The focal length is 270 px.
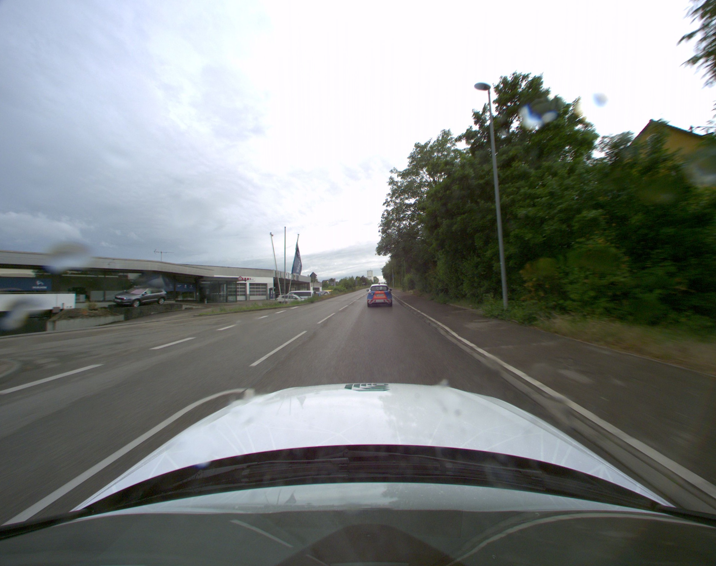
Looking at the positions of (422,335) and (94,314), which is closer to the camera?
(422,335)

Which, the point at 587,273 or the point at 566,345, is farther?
the point at 587,273

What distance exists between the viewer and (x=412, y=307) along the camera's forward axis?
15.5 meters

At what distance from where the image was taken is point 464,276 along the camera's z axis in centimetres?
1460

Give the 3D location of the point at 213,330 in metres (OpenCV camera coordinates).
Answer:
(-5.58, 1.79, 9.98)

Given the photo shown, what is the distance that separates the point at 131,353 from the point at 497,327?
31.6 ft

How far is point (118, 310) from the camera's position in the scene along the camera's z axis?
23061 mm

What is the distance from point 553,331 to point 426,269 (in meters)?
18.7

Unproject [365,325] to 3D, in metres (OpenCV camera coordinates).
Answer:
(0.10, 1.61, 9.96)

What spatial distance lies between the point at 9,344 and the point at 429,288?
2257 centimetres

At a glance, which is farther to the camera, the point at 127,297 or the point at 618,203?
the point at 127,297

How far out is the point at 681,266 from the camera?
286 inches

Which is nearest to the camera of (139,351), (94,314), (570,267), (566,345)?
(566,345)

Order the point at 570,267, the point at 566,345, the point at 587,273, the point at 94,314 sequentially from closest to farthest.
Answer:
1. the point at 566,345
2. the point at 587,273
3. the point at 570,267
4. the point at 94,314

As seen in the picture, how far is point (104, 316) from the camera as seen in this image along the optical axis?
72.1ft

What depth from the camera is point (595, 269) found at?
7.15 metres

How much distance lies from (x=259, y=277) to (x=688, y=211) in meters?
49.5

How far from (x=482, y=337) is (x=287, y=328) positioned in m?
6.56

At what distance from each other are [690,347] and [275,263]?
25.4 m

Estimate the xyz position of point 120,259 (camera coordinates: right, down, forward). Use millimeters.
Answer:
(-22874, -1991, 25282)

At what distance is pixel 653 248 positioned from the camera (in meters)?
8.08

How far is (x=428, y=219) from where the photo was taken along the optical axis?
1367 centimetres

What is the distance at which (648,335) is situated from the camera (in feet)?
16.8
